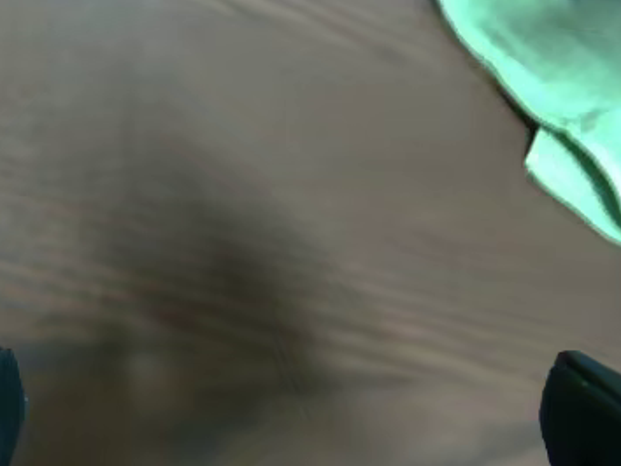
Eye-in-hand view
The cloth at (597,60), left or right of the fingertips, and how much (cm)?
Maybe 23.1 cm right.

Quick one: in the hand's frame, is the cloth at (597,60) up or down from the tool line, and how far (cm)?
You'd move 3.2 cm down.

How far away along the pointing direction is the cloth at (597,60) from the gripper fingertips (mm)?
The cloth at (597,60) is 332 mm ahead.

